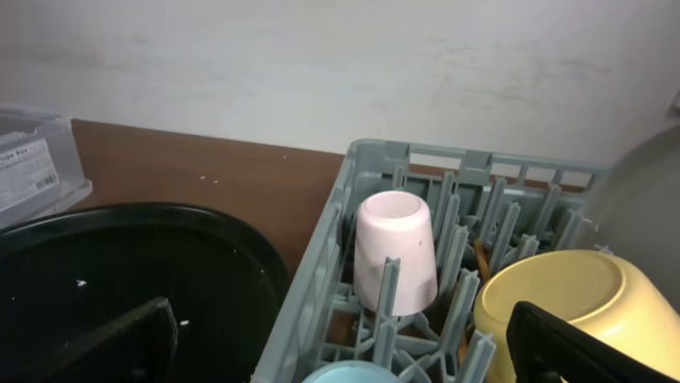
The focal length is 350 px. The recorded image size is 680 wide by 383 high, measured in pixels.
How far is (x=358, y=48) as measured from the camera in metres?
0.556

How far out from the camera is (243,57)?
603 millimetres

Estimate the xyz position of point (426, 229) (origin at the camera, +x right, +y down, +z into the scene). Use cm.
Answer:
(7.1, 3.1, 27.3)

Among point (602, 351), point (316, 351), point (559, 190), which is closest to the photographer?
point (602, 351)

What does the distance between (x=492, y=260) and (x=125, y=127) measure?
736 millimetres

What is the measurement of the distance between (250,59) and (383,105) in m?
0.246

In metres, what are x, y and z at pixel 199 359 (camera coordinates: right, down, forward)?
(-0.106, 0.129, 0.263)

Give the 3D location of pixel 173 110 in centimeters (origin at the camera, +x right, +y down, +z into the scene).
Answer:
(-32.4, -15.9, 68.1)

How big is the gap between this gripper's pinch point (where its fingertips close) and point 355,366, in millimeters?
73

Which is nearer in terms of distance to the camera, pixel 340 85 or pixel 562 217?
pixel 562 217

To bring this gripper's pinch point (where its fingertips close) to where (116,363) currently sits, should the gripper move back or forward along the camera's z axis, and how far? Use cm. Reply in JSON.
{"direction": "back", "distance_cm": 2.4}

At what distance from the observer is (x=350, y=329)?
298 millimetres

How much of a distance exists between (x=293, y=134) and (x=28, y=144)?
38.0 cm

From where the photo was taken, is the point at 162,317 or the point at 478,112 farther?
the point at 478,112

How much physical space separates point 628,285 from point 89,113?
0.901 metres

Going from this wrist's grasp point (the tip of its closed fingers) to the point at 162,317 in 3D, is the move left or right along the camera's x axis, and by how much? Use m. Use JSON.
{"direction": "left", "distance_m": 0.045}

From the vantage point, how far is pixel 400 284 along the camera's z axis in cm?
27.4

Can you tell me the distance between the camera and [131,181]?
518mm

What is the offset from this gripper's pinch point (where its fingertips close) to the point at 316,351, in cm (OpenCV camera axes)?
(-1.5, 8.5, 16.0)

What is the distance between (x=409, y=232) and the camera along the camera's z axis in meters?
0.263

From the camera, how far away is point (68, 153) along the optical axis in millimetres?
447

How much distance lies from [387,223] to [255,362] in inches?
5.73

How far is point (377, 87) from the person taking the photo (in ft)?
1.899

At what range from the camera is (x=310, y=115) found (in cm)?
62.7

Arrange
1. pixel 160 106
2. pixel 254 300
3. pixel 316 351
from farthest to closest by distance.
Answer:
pixel 160 106 → pixel 254 300 → pixel 316 351

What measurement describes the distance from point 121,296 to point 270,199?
0.223 m

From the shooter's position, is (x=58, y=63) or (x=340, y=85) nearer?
(x=340, y=85)
